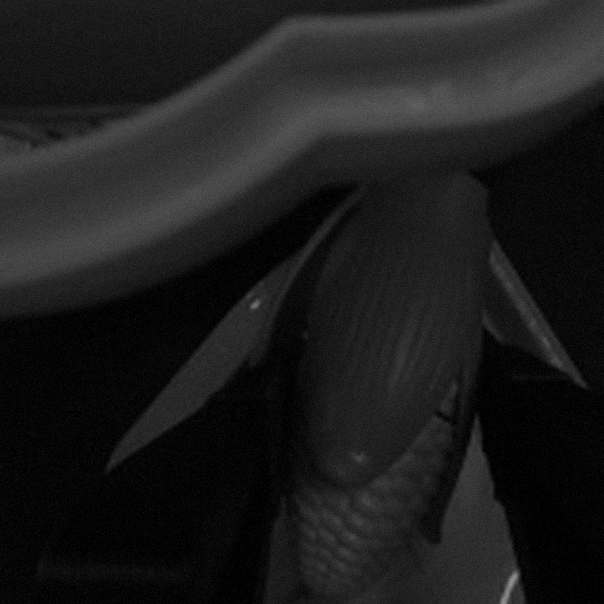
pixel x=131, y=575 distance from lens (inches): 2.9
